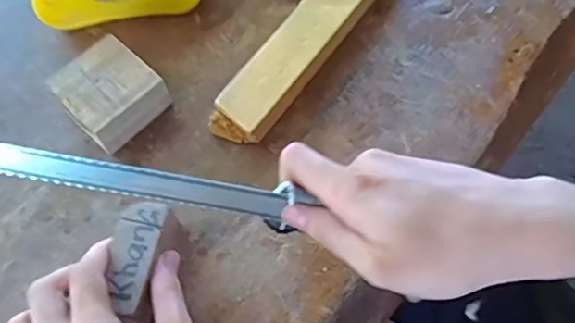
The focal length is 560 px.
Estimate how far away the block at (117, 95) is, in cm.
40.1
